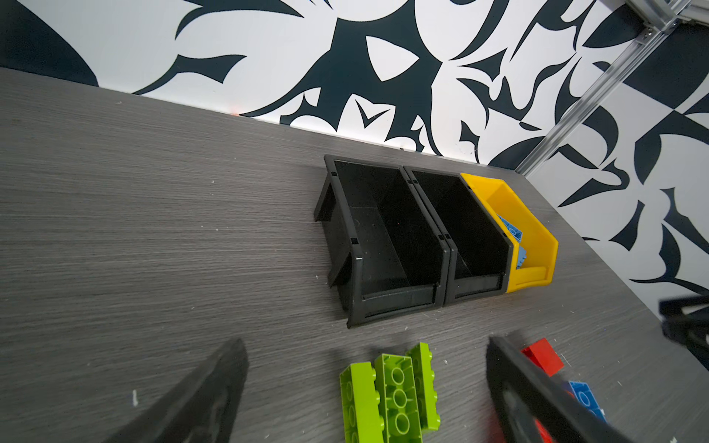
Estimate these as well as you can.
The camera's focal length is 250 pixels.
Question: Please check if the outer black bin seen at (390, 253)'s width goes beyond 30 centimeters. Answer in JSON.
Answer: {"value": false}

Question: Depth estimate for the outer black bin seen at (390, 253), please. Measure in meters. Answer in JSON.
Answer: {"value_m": 0.351}

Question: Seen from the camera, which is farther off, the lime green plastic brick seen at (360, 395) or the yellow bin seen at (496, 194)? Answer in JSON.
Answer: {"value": "yellow bin"}

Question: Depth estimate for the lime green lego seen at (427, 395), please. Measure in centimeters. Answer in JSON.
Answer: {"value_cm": 21.7}

